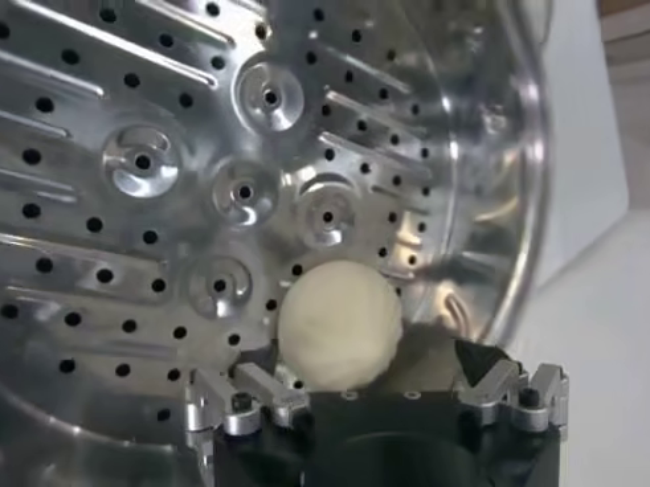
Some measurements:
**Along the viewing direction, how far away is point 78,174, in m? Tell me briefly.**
The distance between the lens and point 78,174 is 0.205 m.

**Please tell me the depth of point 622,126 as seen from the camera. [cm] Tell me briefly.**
Along the camera's viewing axis, point 622,126 is 91.9 cm out.

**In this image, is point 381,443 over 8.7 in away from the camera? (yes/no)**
No.

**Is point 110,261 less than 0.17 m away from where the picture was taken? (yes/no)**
No.

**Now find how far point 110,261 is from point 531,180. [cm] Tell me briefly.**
Taking depth into account, point 531,180 and point 110,261 are 22.2 cm apart.

